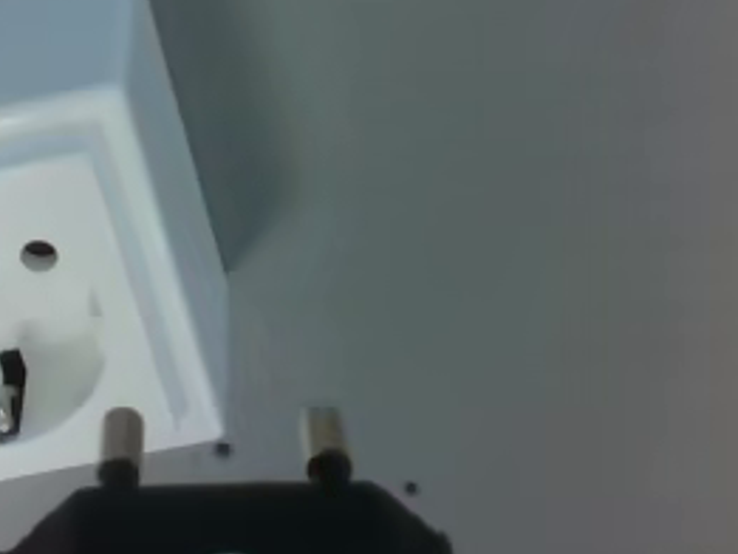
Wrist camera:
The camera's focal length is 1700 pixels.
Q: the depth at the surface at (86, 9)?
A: 237 millimeters
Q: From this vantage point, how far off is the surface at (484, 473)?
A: 317 millimeters
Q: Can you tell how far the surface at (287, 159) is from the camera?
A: 276 millimeters
